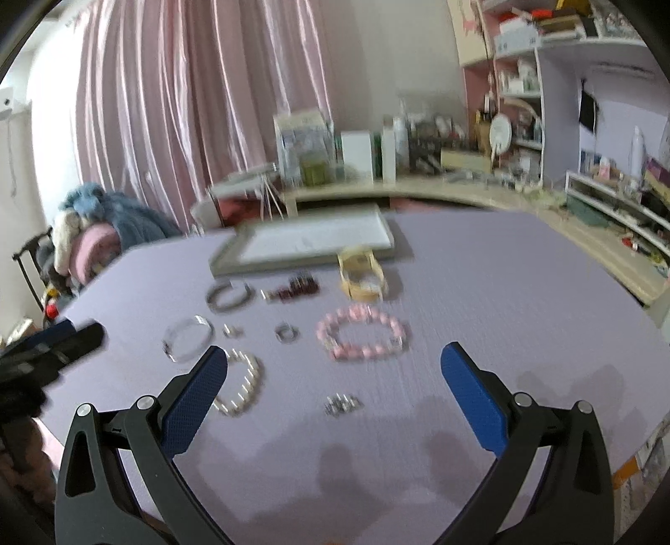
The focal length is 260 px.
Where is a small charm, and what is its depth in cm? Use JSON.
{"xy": [301, 286], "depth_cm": 34.7}
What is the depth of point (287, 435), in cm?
17.5
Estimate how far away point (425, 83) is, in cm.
96.2
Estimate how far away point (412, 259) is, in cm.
38.2
